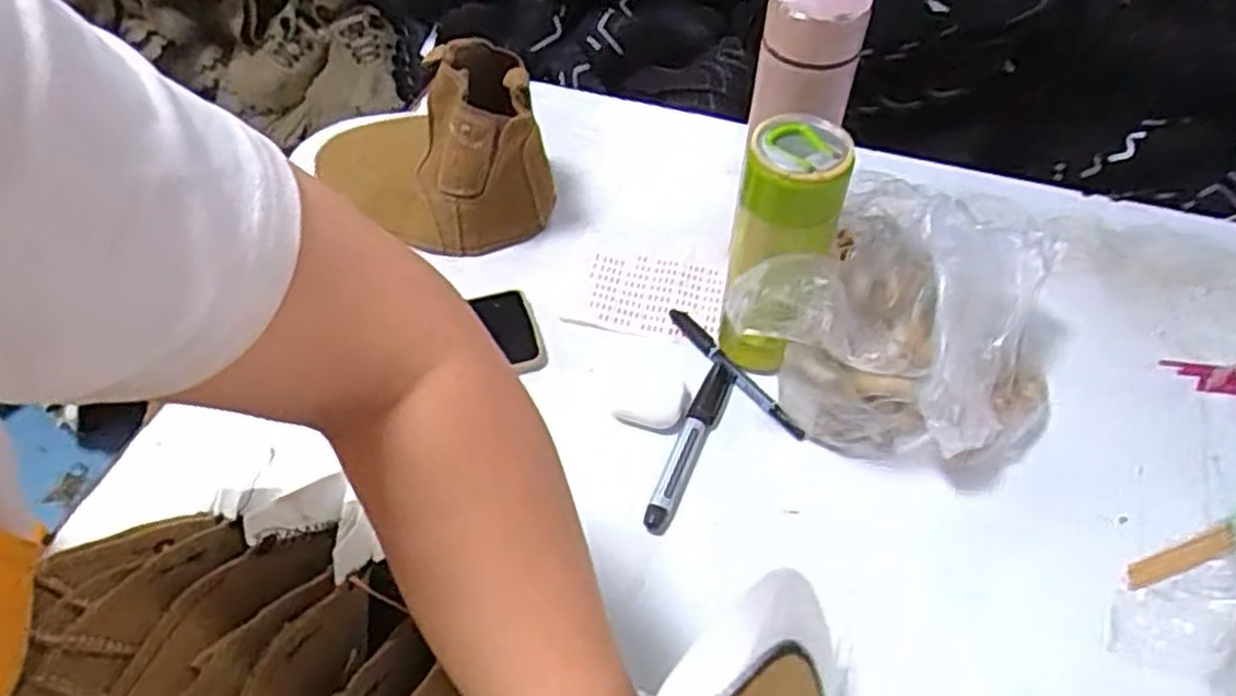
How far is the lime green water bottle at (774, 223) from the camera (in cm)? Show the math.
Edges: (809, 115), (750, 371)
Physical size across the line of sight ~ 17.8 cm
Apparent size = sqrt((809 - 750)**2 + (371 - 115)**2) = 263 px
Focal length ~ 810 px
Distance from the camera = focal length * physical size / apparent size = 810 * 17.8 / 263 = 54.8 cm
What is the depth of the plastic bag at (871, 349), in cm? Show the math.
Edges: (725, 312), (1034, 312)
Physical size across the line of sight ~ 21.5 cm
Apparent size = 1034 - 725 = 309 px
Distance from the camera = focal length * physical size / apparent size = 810 * 21.5 / 309 = 56.4 cm
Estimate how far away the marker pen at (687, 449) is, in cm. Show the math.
Edges: (724, 369), (648, 531)
Physical size across the line of sight ~ 12.3 cm
Apparent size = sqrt((724 - 648)**2 + (531 - 369)**2) = 179 px
Distance from the camera = focal length * physical size / apparent size = 810 * 12.3 / 179 = 55.7 cm
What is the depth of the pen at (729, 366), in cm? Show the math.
Edges: (671, 309), (802, 439)
Physical size across the line of sight ~ 13.6 cm
Apparent size = sqrt((802 - 671)**2 + (439 - 309)**2) = 185 px
Distance from the camera = focal length * physical size / apparent size = 810 * 13.6 / 185 = 59.5 cm
